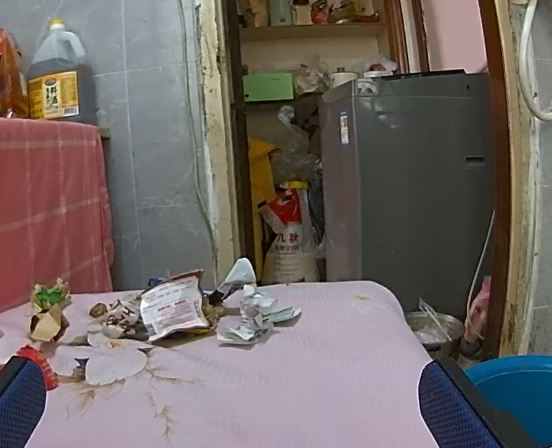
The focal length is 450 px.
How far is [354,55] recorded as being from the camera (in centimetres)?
214.5

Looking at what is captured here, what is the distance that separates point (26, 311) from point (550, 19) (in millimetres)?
1171

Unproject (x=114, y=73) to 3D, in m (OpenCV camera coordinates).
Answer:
(-0.338, -0.323, 0.870)

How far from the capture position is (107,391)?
0.895 ft

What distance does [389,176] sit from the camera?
1.291 meters

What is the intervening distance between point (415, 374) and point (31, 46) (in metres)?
0.997

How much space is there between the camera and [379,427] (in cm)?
23.8

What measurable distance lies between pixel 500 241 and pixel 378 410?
948mm

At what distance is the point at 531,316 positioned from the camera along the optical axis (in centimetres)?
97.8

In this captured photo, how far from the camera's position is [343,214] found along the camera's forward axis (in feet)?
4.924

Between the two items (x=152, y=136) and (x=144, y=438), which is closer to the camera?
(x=144, y=438)

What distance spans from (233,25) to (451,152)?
0.993m

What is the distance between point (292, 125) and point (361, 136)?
0.667 m

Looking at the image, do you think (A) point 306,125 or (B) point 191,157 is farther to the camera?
(A) point 306,125

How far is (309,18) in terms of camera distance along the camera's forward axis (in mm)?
2073

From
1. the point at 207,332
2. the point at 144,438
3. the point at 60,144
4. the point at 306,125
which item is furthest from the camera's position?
the point at 306,125

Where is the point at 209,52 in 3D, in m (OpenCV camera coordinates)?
(-0.133, -0.359, 0.881)

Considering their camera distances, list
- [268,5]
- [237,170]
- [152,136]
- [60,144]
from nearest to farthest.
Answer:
[60,144] → [152,136] → [237,170] → [268,5]

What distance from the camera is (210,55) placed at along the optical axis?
0.882 m

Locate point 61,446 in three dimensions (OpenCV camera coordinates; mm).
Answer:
(-123, 132, 218)

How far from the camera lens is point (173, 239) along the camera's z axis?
36.80 inches

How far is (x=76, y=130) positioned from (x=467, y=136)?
111.1cm
